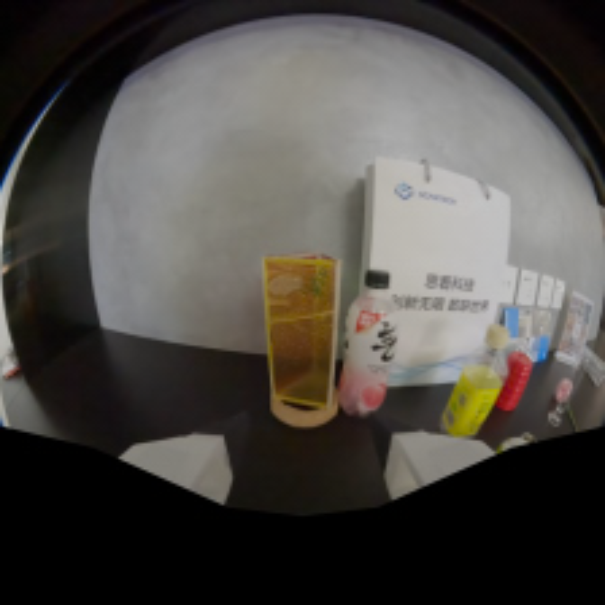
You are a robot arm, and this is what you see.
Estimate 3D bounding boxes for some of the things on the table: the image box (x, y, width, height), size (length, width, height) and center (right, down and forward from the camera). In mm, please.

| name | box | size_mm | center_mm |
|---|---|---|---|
| round wooden stand | [270, 392, 68, 37] | [97, 34, 25] | [1, 158, 307] |

